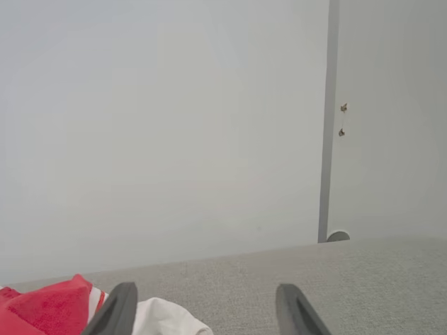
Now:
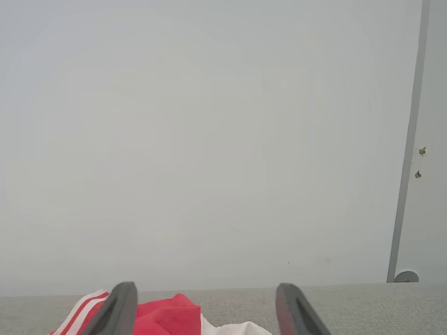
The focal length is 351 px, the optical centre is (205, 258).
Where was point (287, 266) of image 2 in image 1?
[219, 236]
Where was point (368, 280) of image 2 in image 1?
[298, 242]
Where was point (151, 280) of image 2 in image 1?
[75, 263]
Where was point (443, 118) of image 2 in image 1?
[362, 72]
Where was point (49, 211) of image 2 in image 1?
out of view
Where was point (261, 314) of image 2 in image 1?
[181, 288]
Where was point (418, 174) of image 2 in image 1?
[341, 132]
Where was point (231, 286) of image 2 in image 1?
[162, 262]
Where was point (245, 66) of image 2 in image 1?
[150, 18]
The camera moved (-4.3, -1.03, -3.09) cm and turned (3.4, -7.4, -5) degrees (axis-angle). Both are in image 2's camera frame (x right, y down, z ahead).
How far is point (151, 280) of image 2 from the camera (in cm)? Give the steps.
In image 1: (75, 263)
Lens distortion: small
Corrected for the turn = (75, 263) rotated by (-3.4, 7.4, 5) degrees = (123, 274)
Shift in x = 123 − 151 = -28 px
Pixels from centre = 123 − 205 = -82 px
Depth = (focal length × move right − pixels from centre × move ahead) / shift = (351 × (-4.3) − (-82) × (-3.09)) / (-28) = (-1509.3 − 253.38) / (-28) = -1762.68 / (-28) = 63.0 cm
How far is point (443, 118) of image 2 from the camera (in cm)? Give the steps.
In image 1: (362, 72)
Lens distortion: small
Corrected for the turn = (362, 72) rotated by (-3.4, 7.4, 5) degrees = (430, 102)
Shift in y = 102 − 118 = -16 px
Pixels from centre = 102 − 258 = -156 px
Depth = (focal length × move down − pixels from centre × move ahead) / shift = (351 × (-1.03) − (-156) × (-3.09)) / (-16) = (-361.53 − 482.04) / (-16) = -843.57 / (-16) = 52.7 cm
